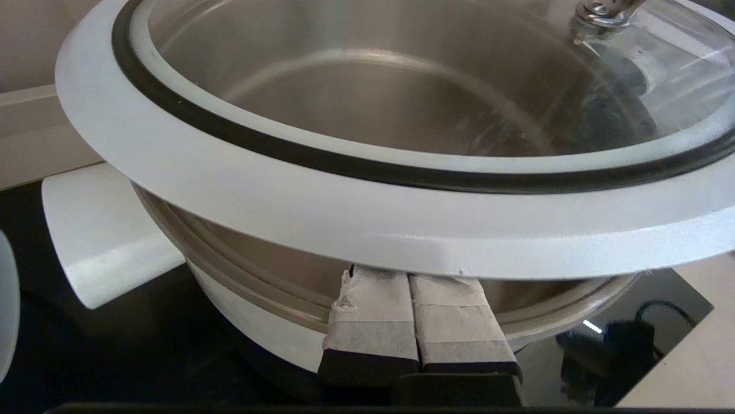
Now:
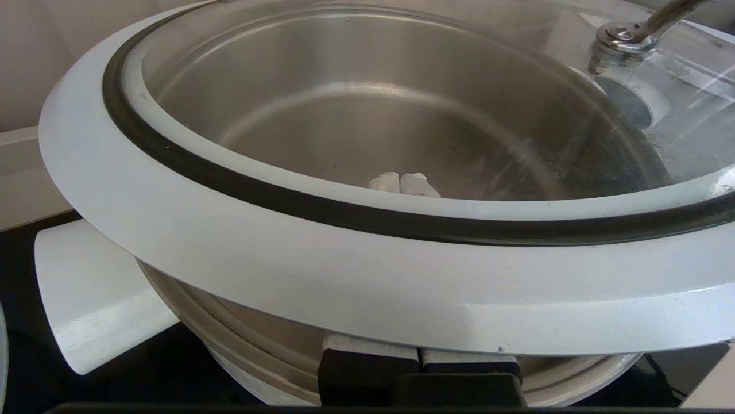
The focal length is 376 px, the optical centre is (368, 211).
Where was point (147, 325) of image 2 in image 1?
[151, 266]
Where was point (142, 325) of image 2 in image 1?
[147, 265]
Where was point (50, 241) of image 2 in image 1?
[58, 186]
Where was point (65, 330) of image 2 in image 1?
[74, 265]
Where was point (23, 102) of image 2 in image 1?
[21, 64]
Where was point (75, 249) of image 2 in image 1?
[83, 194]
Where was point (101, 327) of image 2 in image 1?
[109, 265]
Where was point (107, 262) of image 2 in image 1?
[114, 206]
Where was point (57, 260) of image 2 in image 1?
[66, 203]
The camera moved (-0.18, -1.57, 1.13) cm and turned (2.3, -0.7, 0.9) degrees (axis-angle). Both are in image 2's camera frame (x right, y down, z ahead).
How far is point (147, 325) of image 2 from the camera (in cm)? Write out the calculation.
Match in image 1: (151, 266)
Lens distortion: small
Corrected for the turn = (151, 266) rotated by (-2.3, 0.7, -0.9) degrees = (157, 284)
Parallax in y = 284 - 325 = -41 px
Pixels from centre = 284 - 211 = 73 px
Depth = (focal length · move down - pixels from centre · move ahead) / parallax = (376 · (-1.57) - 73 · 1.13) / (-41) = (-590.32 - 82.49) / (-41) = -672.81 / (-41) = 16.4 cm
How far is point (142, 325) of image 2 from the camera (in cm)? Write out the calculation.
Match in image 1: (147, 265)
Lens distortion: small
Corrected for the turn = (147, 265) rotated by (-2.3, 0.7, -0.9) degrees = (153, 284)
Parallax in y = 284 - 325 = -41 px
Pixels from centre = 284 - 211 = 73 px
Depth = (focal length · move down - pixels from centre · move ahead) / parallax = (376 · (-1.57) - 73 · 1.13) / (-41) = (-590.32 - 82.49) / (-41) = -672.81 / (-41) = 16.4 cm
